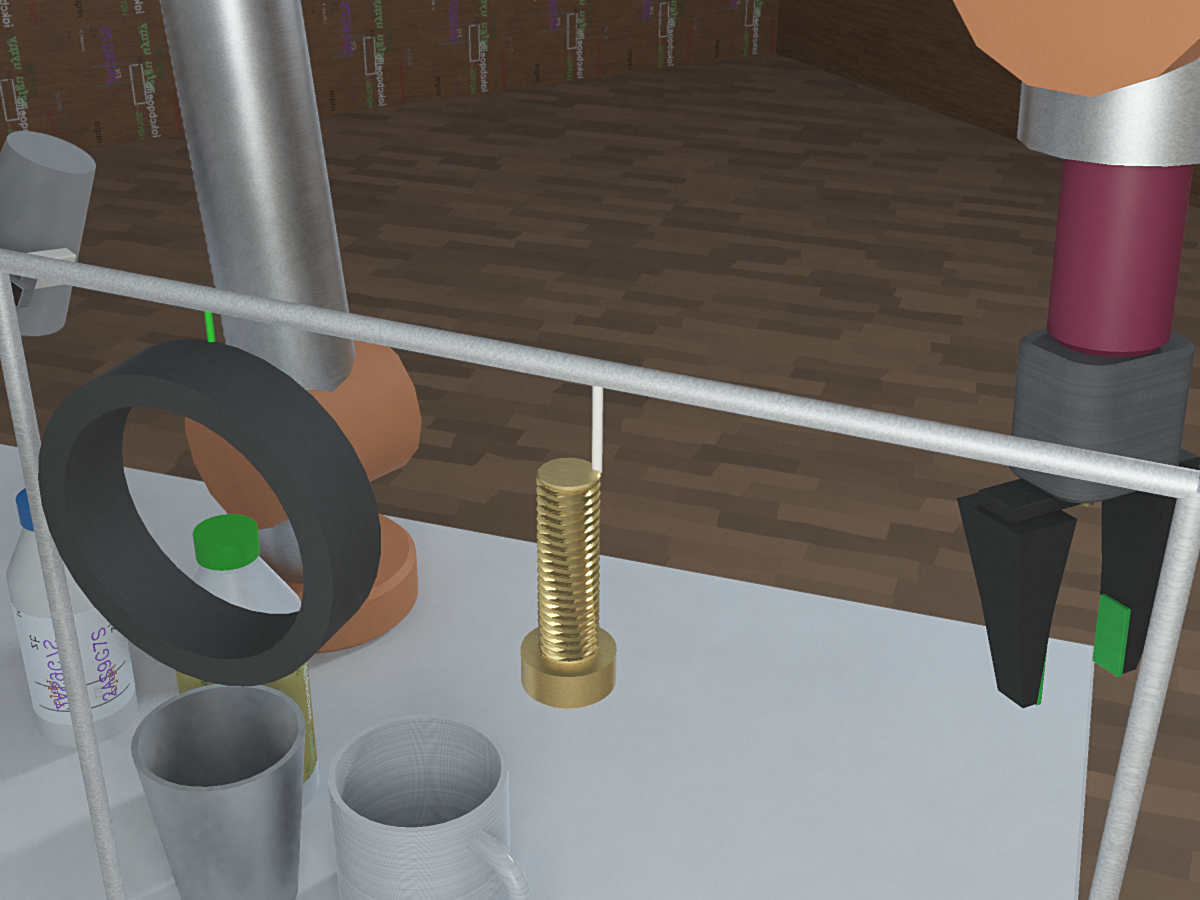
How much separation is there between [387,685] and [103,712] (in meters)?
0.154

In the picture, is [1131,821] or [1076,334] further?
[1076,334]

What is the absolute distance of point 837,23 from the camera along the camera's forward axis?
4.465 metres

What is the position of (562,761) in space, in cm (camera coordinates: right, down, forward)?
(-2.0, 16.6, 80.6)

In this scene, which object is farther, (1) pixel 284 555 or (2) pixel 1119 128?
(1) pixel 284 555

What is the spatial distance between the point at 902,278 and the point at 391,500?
1.309m

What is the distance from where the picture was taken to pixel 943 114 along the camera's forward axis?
163.85 inches

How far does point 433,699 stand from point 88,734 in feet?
1.219

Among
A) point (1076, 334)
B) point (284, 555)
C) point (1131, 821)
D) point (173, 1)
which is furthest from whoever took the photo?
point (284, 555)

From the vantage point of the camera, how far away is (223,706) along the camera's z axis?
0.707 metres

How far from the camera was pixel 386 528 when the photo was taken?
0.946 meters

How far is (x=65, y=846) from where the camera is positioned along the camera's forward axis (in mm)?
746

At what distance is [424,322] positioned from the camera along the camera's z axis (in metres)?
2.872

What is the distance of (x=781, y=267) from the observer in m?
3.140

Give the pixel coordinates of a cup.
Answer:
(232, 819)

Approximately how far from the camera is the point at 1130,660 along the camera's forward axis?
57.9cm

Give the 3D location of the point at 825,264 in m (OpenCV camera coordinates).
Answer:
(0.471, -0.388, 3.158)

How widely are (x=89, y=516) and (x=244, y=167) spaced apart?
401 millimetres
